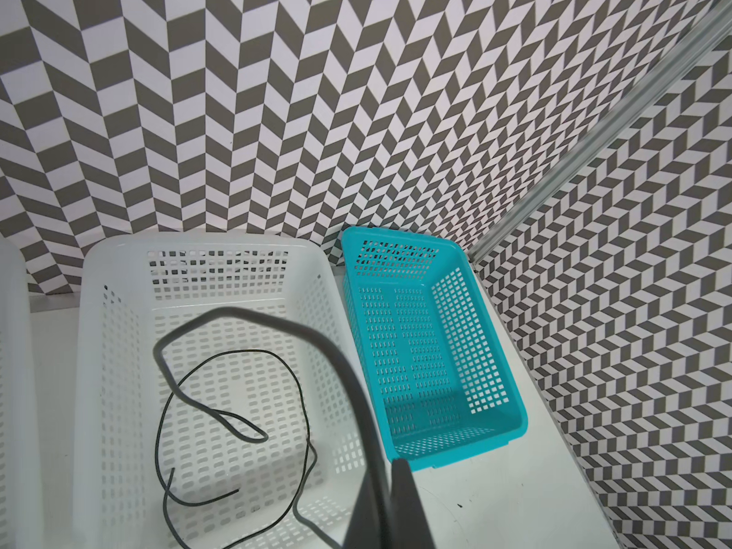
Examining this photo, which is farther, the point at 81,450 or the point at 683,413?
the point at 683,413

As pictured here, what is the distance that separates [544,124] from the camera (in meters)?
0.51

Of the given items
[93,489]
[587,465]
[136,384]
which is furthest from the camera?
[587,465]

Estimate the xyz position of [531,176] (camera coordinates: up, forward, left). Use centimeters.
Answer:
(18.5, 62.8, -34.1)

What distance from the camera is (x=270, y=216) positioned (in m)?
0.44

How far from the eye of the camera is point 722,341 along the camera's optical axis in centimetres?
45.6

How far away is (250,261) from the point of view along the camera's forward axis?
44.7 cm

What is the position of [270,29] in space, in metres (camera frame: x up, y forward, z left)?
(0.188, 0.273, 0.078)

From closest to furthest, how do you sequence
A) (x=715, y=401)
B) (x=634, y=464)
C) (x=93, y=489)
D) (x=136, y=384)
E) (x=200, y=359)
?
(x=93, y=489)
(x=136, y=384)
(x=200, y=359)
(x=715, y=401)
(x=634, y=464)

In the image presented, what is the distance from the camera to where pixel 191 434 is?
368mm

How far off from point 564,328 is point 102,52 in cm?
80.9

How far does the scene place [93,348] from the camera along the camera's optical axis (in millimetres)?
280

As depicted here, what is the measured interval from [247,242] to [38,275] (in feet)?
0.73

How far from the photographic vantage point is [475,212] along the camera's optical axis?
2.174ft

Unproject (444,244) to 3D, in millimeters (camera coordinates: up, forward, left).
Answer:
(52, 593, -156)

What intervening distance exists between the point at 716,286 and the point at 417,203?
49.0 centimetres

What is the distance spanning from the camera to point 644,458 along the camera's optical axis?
545 mm

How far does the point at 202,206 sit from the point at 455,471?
51.8 centimetres

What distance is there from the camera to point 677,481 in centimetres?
50.4

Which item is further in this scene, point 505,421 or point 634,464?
point 634,464

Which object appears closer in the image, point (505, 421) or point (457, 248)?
point (505, 421)

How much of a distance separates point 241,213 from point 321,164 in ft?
0.40

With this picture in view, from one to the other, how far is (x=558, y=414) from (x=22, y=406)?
2.844ft
